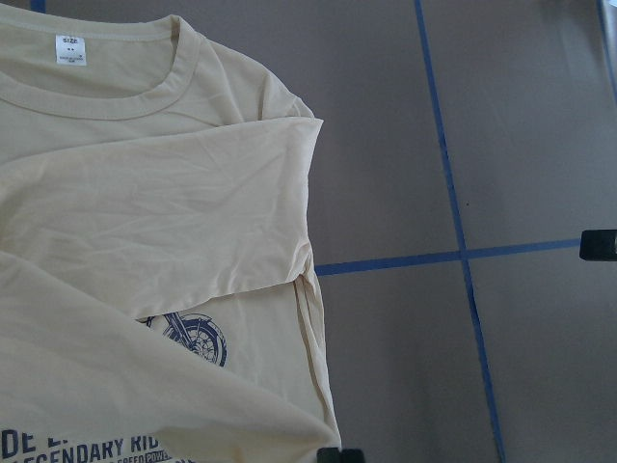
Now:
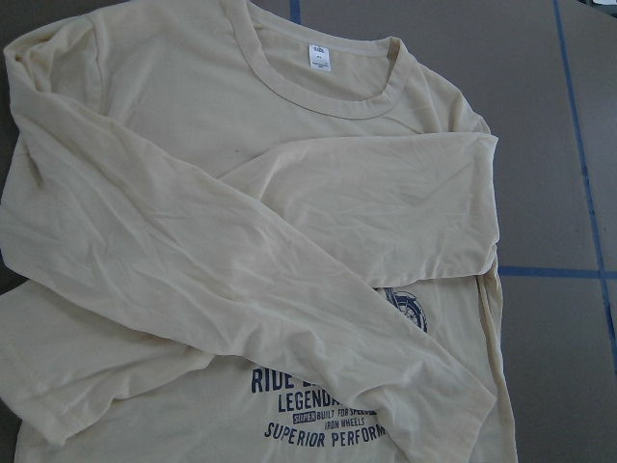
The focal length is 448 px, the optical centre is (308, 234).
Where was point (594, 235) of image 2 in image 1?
[454, 214]
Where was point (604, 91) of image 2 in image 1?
[471, 48]
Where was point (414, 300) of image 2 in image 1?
[208, 322]
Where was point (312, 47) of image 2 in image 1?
[61, 39]
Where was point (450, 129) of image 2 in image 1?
[259, 117]
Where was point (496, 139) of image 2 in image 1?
[319, 122]
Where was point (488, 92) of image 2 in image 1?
[313, 66]
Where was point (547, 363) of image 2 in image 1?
[389, 365]
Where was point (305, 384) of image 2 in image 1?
[51, 443]
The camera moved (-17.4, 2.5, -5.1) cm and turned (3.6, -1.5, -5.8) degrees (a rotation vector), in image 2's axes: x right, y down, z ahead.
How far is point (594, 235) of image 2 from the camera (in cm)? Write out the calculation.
In image 1: (454, 214)
Lens distortion: small
Without the rotation = (454, 214) rotated by (-3.6, 1.5, 5.8) degrees = (467, 258)
Parallax in x = 467 - 594 = -127 px
Pixels from centre = 467 - 308 = 159 px
Depth = (focal length * move right - pixels from centre * move ahead) / parallax = (448 * (-17.4) - 159 * (-5.1)) / (-127) = (-7795.2 - (-810.9)) / (-127) = -6984.3 / (-127) = 55.0 cm
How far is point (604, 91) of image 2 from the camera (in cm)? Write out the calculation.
In image 1: (471, 48)
Lens distortion: small
Without the rotation = (471, 48) rotated by (-3.6, 1.5, 5.8) degrees = (497, 96)
Parallax in x = 497 - 604 = -107 px
Pixels from centre = 497 - 308 = 189 px
Depth = (focal length * move right - pixels from centre * move ahead) / parallax = (448 * (-17.4) - 189 * (-5.1)) / (-107) = (-7795.2 - (-963.9)) / (-107) = -6831.3 / (-107) = 63.8 cm
